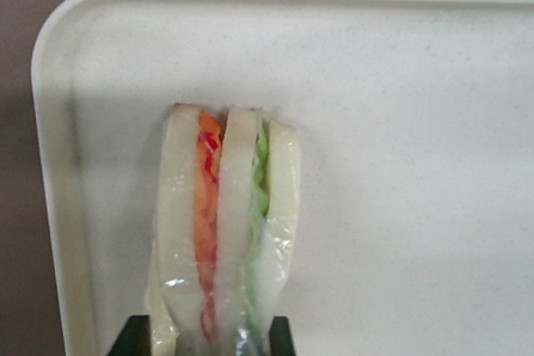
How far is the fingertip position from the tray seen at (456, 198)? Around 11.9cm.
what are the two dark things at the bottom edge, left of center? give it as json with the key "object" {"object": "gripper fingertips"}
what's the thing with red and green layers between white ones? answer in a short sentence it looks like a sandwich in clear plastic wrap.
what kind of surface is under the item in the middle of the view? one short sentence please it's a pale, off-white surface with a raised rim and a rounded corner, like a tray.
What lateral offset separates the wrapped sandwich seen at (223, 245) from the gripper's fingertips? Right 0.6cm.
